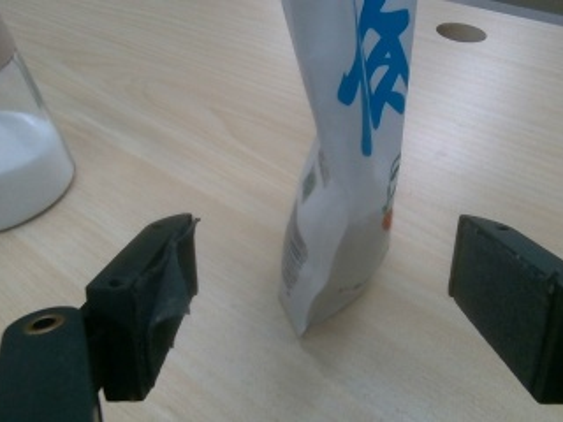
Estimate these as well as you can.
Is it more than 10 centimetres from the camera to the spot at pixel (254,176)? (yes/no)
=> yes
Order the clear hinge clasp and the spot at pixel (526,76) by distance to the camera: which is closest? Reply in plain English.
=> This photo doesn't show any clear hinge clasp.
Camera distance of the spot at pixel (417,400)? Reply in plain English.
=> That's 14.7 centimetres.
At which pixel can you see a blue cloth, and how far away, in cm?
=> I don't see any blue cloth in this image.
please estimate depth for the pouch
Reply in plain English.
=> I'd say 10.1 centimetres.
